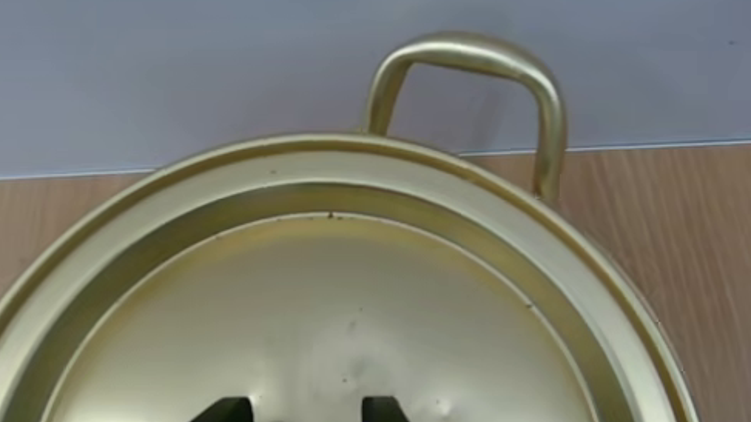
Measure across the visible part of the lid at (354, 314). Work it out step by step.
True span: about 15.2 cm
Edges: (21, 278), (669, 348)
Span in pixels = sqrt((669 - 21)^2 + (348 - 278)^2) = 652 px
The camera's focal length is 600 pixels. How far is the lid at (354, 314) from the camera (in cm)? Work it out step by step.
Distance = focal length * true span / span in pixels = 600 * 15.2 / 652 = 14.0 cm
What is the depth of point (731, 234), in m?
0.214
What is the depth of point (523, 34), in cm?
16.9
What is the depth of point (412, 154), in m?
0.146
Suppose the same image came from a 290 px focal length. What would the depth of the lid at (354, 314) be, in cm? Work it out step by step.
Distance = focal length * true span / span in pixels = 290 * 15.2 / 652 = 6.8 cm
